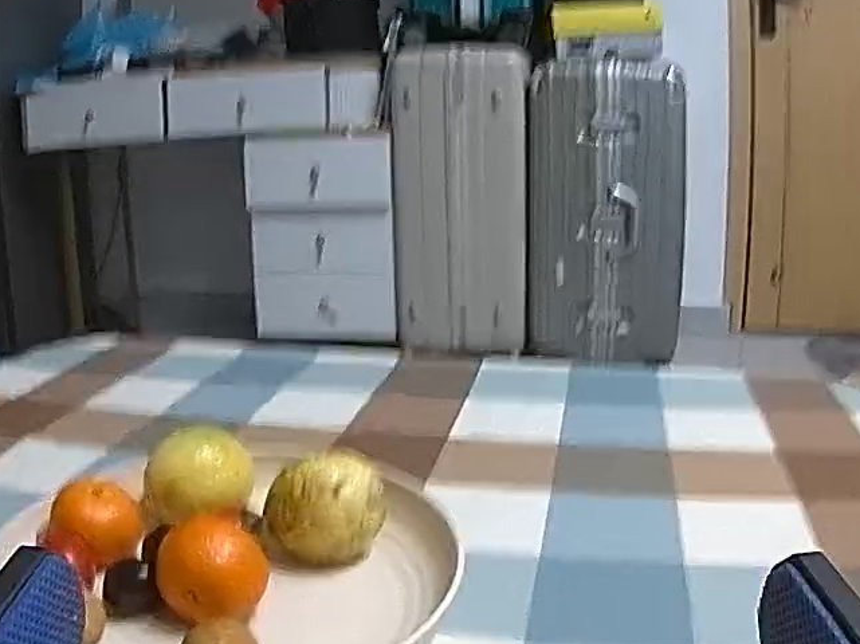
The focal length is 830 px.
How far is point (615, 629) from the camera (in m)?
0.30
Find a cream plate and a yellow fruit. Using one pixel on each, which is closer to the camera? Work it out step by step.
Cream plate: pixel (334, 631), depth: about 30.1 cm
Yellow fruit: pixel (200, 467), depth: about 35.8 cm
Compare the depths: 30.1 < 35.8
Closer: cream plate
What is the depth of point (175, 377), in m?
0.61
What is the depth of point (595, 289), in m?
1.84
